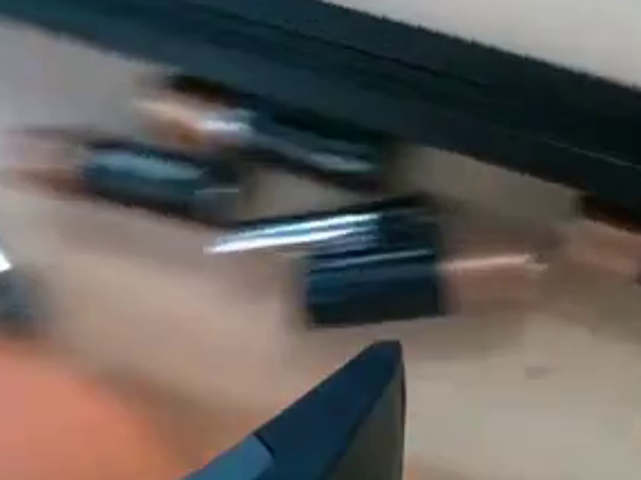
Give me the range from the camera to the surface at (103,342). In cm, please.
approximately 17.8 centimeters
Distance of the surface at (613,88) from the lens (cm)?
approximately 12.3 centimeters
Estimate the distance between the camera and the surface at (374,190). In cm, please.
approximately 15.3 centimeters
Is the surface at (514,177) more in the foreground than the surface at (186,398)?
yes
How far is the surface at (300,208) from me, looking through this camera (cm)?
approximately 15.9 centimeters
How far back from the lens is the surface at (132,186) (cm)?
approximately 16.4 centimeters
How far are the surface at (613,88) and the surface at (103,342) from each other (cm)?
approximately 12.5 centimeters
